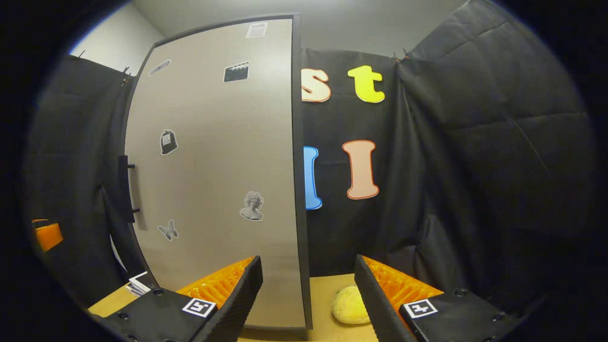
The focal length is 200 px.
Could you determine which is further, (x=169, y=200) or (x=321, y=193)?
(x=321, y=193)

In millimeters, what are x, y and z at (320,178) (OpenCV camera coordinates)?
(82, 41, 965)

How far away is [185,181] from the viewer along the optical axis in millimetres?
288

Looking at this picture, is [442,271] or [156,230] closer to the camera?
[156,230]

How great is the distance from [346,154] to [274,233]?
2.513ft

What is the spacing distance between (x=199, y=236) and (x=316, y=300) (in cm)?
51.9

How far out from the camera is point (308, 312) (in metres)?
0.298

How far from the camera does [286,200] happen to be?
29.2cm

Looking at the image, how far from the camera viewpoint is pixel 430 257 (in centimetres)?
61.0

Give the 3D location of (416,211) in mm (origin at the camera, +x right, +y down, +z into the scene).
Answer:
(512, 207, 753)

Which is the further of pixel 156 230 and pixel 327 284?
pixel 327 284

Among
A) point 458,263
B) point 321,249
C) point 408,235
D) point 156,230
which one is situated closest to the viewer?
point 156,230

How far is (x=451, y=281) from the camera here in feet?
1.497

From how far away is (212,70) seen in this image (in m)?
0.286

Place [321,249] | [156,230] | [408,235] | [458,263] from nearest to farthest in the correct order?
1. [156,230]
2. [458,263]
3. [408,235]
4. [321,249]

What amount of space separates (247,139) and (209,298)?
25.6cm

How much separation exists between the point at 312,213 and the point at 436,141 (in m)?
0.699

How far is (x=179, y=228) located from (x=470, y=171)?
786mm

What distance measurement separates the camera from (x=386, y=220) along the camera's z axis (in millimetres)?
917

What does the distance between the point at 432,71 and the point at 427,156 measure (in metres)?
0.401

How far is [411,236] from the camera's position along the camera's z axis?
761mm

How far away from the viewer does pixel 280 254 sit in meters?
0.294

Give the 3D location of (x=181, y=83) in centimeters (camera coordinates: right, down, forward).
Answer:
(-24.4, -19.9, 28.4)
